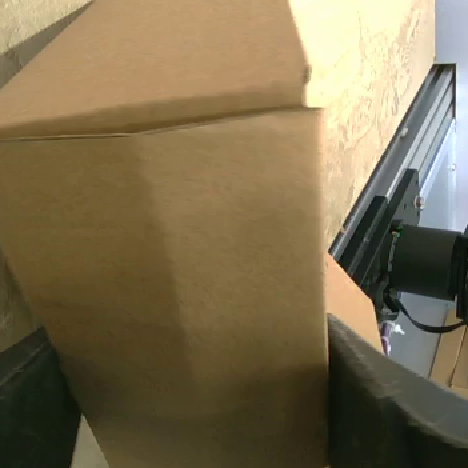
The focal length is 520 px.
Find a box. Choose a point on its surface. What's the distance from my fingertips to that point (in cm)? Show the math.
Where the fingertips would meet: pixel (201, 319), depth: about 14.8 cm
Box: pixel (143, 168), depth: about 8.3 cm
Forward = object depth - fingertip depth = 8.3 - 14.8 = -6.5 cm
Right of the fingertips: about -0.6 cm
Down from the fingertips: about -3.5 cm
Straight-line distance = sqrt(forward^2 + right^2 + down^2) = sqrt((-6.5)^2 + (-0.6)^2 + (-3.5)^2) = 7.4 cm
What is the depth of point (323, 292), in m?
0.099
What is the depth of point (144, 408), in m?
0.118
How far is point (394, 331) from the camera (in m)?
0.550
